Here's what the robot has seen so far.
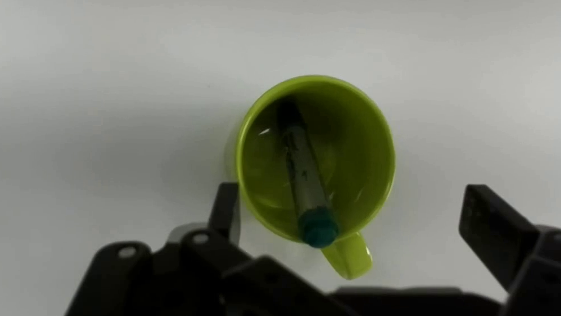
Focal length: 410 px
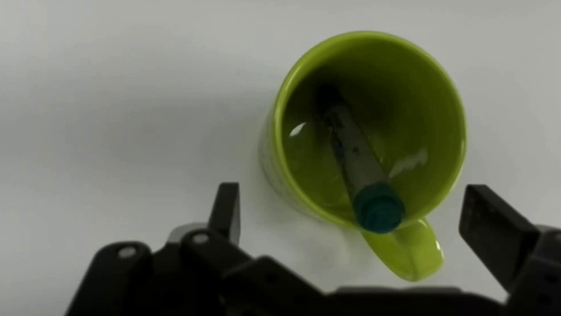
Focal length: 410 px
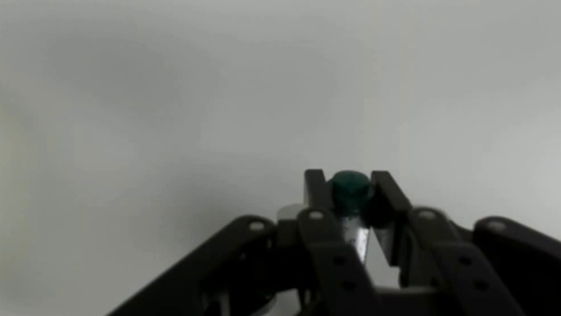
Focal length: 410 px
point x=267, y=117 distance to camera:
205 mm
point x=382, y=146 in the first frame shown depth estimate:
225 mm
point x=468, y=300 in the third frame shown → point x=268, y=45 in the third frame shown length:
149 mm
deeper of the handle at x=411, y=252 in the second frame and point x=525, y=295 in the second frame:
The handle at x=411, y=252 in the second frame
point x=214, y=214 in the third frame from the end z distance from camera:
132 mm
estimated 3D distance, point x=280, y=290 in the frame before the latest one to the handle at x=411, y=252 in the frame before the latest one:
123 mm
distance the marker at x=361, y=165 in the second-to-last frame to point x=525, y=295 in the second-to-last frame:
95 mm
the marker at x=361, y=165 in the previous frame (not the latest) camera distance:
177 mm
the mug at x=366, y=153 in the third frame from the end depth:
247 mm
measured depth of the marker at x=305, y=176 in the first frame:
222 mm
